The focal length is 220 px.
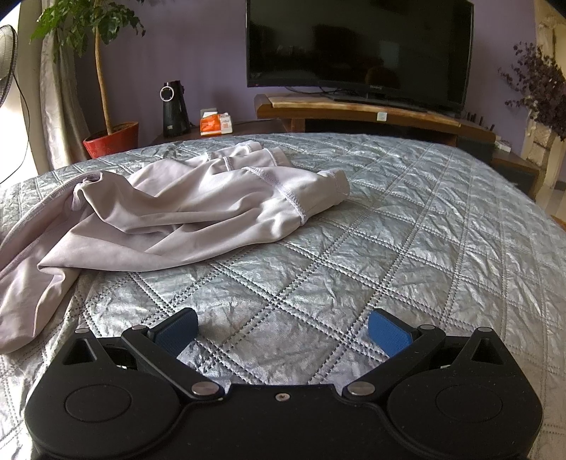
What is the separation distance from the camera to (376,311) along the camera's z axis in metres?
0.11

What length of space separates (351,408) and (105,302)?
0.17 meters

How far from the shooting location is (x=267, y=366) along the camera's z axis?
4.24 inches

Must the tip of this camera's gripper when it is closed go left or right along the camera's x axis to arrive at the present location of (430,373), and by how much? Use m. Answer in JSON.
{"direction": "right", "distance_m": 0.046}

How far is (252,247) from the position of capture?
6.91 inches

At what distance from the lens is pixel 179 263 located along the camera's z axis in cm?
15.7

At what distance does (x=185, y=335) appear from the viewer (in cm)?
10.7

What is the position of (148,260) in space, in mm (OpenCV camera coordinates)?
(-99, 12, 149)

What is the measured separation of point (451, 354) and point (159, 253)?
0.611 feet

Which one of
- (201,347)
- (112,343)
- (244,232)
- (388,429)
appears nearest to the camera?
(388,429)

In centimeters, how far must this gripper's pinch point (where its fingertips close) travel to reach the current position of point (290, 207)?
9.1

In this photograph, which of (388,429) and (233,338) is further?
(233,338)

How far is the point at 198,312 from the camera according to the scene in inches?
5.16

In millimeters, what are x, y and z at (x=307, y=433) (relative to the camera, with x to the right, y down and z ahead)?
(6, 44, 41)

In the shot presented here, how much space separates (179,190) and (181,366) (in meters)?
0.18

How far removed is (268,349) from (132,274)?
12.0 cm

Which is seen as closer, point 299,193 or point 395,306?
point 395,306

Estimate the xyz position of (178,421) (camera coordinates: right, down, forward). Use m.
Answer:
(-0.026, 0.044, 0.041)

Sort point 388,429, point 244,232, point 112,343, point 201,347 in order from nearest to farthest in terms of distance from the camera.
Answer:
point 388,429
point 112,343
point 201,347
point 244,232

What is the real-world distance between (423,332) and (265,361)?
0.08 m

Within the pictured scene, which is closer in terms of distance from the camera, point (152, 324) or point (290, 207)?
point (152, 324)

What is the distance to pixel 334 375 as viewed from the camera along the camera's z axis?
0.338 ft

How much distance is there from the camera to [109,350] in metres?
0.07

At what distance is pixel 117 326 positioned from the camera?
118mm

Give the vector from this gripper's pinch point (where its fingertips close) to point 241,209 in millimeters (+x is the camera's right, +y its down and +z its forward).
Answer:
(-37, -66, 66)

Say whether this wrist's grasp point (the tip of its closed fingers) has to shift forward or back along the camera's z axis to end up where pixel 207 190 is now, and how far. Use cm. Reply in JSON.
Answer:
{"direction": "forward", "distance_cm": 7.4}

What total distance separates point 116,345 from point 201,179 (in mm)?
181
